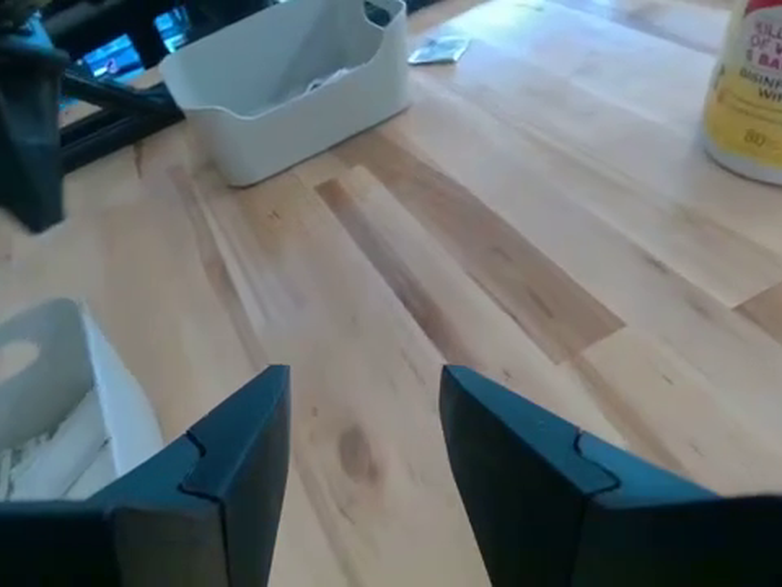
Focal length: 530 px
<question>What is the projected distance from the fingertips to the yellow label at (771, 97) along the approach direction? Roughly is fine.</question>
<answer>0.20 m</answer>
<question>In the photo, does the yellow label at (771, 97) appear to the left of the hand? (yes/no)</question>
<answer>no</answer>
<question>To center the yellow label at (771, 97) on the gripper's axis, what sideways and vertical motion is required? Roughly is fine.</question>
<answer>0.22 m right; 0.06 m up</answer>
